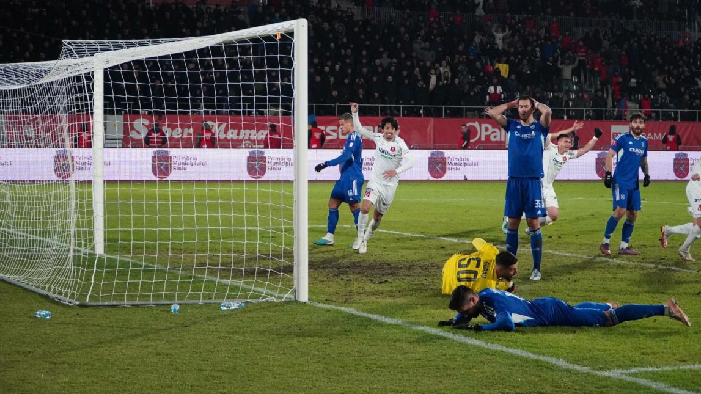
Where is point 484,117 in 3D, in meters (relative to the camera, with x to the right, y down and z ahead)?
(5.39, -3.20, 32.44)

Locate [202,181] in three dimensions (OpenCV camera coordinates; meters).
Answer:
(-4.75, -0.51, 25.83)

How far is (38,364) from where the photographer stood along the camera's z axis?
5.63m

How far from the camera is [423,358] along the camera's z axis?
19.2 feet

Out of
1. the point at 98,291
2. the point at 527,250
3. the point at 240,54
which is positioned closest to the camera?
the point at 98,291

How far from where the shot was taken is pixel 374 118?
99.1 feet

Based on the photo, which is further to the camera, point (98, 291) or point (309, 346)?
point (98, 291)

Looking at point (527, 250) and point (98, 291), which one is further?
point (527, 250)

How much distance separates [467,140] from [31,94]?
2156 centimetres

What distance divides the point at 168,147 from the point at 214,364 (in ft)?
68.2

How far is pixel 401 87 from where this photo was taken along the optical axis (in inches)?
1223

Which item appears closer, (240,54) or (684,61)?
(240,54)

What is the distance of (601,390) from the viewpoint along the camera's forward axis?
5061mm

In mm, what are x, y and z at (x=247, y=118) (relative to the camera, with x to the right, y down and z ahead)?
(-3199, -2441, 24925)

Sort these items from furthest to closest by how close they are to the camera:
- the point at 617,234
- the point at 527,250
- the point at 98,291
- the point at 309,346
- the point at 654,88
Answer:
the point at 654,88, the point at 617,234, the point at 527,250, the point at 98,291, the point at 309,346

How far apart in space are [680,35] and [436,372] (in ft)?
136

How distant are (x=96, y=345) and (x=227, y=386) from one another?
1612 mm

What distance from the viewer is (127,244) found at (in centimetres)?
1279

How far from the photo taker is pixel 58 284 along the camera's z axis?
356 inches

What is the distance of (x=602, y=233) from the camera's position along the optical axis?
589 inches

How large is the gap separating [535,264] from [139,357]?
534 centimetres

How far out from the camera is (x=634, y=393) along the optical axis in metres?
4.98

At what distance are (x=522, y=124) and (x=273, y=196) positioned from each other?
12887 mm
